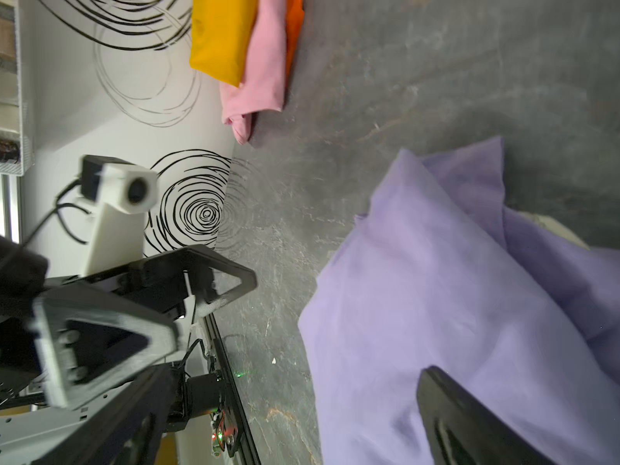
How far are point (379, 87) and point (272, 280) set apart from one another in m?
0.262

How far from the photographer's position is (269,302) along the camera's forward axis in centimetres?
38.3

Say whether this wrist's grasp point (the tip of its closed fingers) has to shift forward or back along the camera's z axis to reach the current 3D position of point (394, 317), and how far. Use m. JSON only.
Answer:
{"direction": "forward", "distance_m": 0.066}

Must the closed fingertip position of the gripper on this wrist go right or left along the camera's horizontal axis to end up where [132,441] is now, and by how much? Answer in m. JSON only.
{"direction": "left", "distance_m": 0.048}

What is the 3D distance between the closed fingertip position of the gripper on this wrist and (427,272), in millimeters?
89

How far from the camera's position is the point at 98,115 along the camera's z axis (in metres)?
0.491

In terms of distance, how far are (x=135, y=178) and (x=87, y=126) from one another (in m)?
0.463

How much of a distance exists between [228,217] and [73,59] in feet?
1.253

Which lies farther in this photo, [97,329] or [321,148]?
[321,148]

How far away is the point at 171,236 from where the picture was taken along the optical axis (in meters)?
0.650

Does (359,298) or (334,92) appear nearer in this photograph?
(359,298)

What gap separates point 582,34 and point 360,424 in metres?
0.239

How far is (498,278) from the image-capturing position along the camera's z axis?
0.121 meters

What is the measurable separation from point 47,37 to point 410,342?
686mm

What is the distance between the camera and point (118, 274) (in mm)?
200

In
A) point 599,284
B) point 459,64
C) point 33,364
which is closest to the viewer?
point 599,284

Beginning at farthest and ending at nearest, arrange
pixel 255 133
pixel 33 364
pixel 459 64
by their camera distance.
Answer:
pixel 255 133
pixel 33 364
pixel 459 64

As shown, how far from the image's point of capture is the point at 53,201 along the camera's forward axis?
1.647 ft

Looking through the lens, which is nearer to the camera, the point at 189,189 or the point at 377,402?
the point at 377,402

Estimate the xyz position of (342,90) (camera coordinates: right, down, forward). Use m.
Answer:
(0.035, -0.144, 0.285)

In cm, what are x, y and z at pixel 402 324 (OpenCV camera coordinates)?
(5.4, 5.0, 15.7)

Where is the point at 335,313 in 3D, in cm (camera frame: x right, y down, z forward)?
(2.0, 6.0, 20.7)

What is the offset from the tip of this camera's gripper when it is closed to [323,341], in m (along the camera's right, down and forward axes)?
(0.016, 0.034, 0.121)

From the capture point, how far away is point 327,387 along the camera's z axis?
206mm

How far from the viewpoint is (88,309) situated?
0.137 m

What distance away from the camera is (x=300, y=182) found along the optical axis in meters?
0.339

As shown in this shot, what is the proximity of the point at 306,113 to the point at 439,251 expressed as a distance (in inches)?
10.42
